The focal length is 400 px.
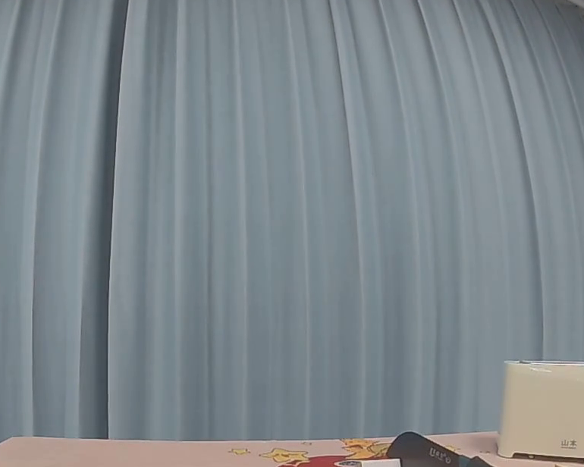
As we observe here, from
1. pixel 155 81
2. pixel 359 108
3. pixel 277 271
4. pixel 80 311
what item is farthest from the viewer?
pixel 359 108

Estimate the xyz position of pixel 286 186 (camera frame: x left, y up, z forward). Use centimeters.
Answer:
(1.7, 15.9, 138.7)

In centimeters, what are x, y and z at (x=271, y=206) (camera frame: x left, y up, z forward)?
(6.4, 8.9, 135.7)

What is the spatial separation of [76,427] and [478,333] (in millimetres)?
1426

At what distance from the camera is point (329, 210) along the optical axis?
54.90 inches

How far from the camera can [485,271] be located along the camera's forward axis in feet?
4.842

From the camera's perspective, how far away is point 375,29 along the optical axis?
168.2 cm

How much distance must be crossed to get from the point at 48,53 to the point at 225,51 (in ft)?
2.184

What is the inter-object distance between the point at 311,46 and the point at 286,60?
132 mm

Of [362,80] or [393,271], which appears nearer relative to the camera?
[393,271]

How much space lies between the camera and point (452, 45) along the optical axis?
1.740 m

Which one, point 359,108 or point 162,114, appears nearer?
point 162,114

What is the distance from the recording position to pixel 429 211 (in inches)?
58.49

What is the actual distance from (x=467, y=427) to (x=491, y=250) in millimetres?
655

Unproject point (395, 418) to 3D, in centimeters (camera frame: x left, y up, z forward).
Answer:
(-37.3, -59.4, 124.8)

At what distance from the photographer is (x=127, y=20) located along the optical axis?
144.8 cm

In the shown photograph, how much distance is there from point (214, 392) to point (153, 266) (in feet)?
1.479

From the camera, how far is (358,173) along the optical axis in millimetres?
1451

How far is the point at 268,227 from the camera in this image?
4.369ft

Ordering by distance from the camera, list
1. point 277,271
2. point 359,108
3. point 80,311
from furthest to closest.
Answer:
point 359,108
point 277,271
point 80,311

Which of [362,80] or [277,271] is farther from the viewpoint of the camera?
[362,80]

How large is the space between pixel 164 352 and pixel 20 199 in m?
0.732

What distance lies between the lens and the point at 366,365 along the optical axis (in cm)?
126.0
